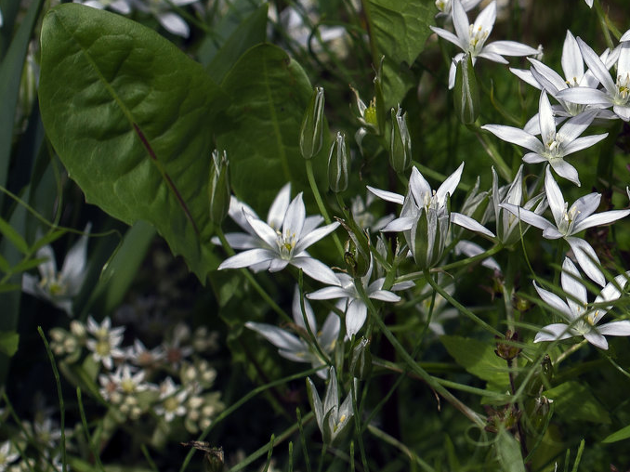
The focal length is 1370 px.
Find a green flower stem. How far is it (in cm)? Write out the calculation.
Location: (419, 368)
Endpoints: (355, 281), (479, 426)
Span in the image = √((479 − 355)² + (426 − 281)²) = 191 px
Physical span ≈ 5.9 cm
Depth = focal length × physical span / span in the image = 1370 × 5.9 / 191 = 42.3 cm
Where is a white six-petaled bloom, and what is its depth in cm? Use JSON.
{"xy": [626, 85], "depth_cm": 43.1}
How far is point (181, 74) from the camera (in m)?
0.48
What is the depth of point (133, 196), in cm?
48.3
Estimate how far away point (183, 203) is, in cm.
48.8
